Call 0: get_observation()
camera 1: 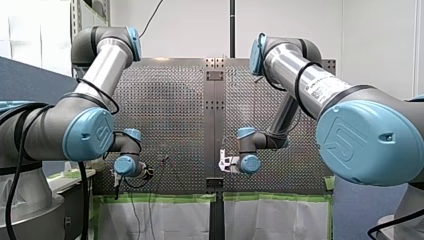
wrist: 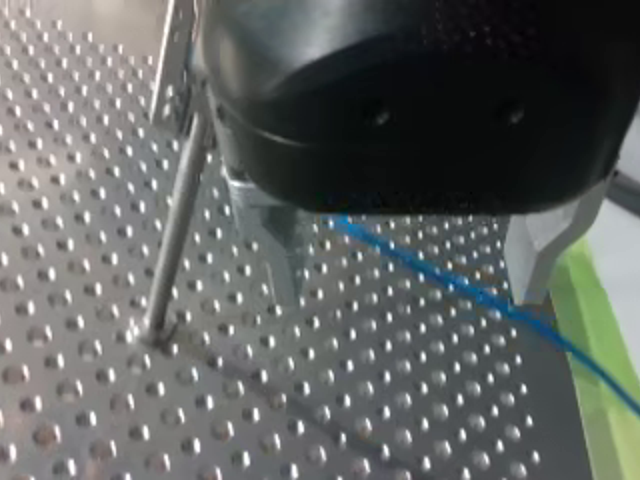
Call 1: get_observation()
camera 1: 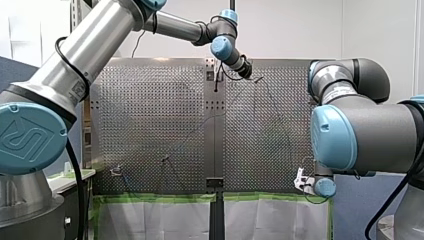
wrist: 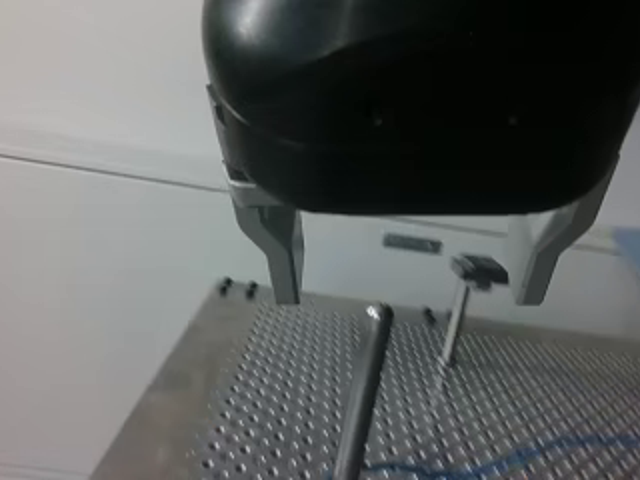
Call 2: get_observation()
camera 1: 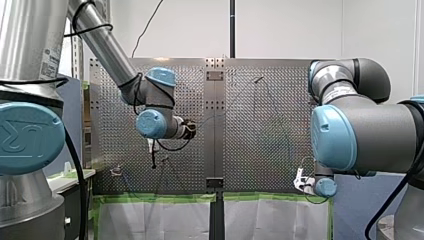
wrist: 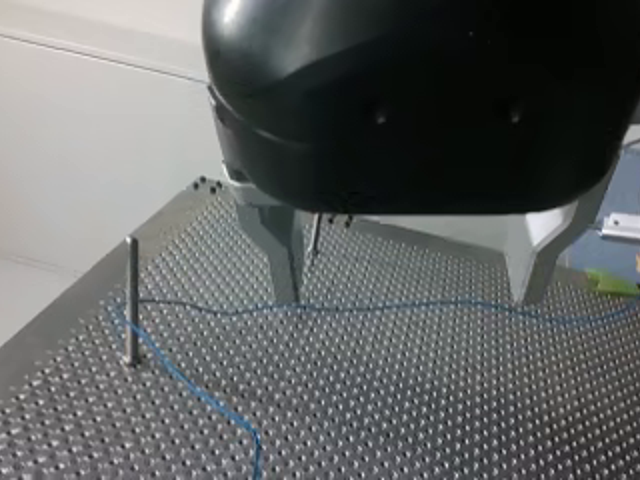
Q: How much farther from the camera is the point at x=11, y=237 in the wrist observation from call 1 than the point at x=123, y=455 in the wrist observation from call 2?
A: 627 mm.
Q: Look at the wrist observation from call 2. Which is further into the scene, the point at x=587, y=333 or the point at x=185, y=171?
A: The point at x=185, y=171.
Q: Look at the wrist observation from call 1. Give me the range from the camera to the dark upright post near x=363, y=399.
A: 240 mm.
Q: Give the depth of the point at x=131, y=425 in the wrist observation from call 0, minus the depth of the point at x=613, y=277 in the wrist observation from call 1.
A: -938 mm.
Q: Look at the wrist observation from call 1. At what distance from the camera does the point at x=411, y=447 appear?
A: 428 mm.
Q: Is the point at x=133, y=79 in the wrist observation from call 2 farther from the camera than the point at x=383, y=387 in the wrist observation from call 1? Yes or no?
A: Yes.
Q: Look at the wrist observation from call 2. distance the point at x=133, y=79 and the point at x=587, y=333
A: 1212 mm.
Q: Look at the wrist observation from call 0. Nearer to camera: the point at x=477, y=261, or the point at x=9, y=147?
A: The point at x=9, y=147.
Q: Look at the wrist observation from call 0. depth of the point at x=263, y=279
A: 316 mm.
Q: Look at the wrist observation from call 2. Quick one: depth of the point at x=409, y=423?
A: 647 mm.
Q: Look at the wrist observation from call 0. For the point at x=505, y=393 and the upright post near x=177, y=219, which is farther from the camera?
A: The point at x=505, y=393.
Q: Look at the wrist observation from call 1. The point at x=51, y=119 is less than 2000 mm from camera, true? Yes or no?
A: Yes.
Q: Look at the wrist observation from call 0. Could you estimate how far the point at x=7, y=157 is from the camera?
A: 317 mm.
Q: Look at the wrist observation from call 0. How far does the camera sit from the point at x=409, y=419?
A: 283 mm.
